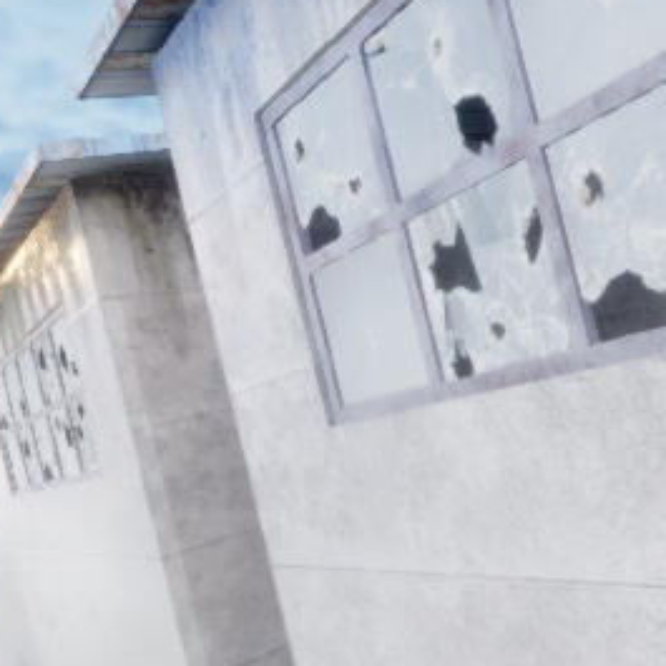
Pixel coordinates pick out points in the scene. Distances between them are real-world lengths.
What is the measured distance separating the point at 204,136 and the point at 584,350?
3.72m

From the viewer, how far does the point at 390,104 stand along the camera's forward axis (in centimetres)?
768

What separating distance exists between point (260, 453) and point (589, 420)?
336cm

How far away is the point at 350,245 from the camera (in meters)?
4.87

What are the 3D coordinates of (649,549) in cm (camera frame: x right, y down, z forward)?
(133, 91, 317)

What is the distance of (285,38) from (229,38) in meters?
0.72

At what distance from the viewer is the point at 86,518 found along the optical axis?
1087 centimetres

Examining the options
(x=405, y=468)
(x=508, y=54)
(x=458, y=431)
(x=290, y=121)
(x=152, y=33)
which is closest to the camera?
(x=508, y=54)

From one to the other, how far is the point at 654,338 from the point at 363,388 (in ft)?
13.1

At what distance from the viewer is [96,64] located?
6.59 metres

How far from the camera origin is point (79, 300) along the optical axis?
9.51 metres

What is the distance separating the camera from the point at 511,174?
326 inches

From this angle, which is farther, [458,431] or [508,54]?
[458,431]

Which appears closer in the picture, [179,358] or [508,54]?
[508,54]

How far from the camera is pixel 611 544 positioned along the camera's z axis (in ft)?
11.0

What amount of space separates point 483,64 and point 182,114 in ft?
11.0

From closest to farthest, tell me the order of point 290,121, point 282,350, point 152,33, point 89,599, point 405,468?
point 405,468 < point 282,350 < point 152,33 < point 290,121 < point 89,599

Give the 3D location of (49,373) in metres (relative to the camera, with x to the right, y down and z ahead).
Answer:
(-7.68, 1.20, 24.50)

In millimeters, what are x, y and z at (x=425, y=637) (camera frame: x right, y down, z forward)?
(571, 1823, 4712)

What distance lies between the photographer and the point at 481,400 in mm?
3963

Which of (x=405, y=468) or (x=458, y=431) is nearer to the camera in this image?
(x=458, y=431)

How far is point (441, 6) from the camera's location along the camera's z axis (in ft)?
23.4

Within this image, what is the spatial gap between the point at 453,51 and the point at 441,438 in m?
5.02
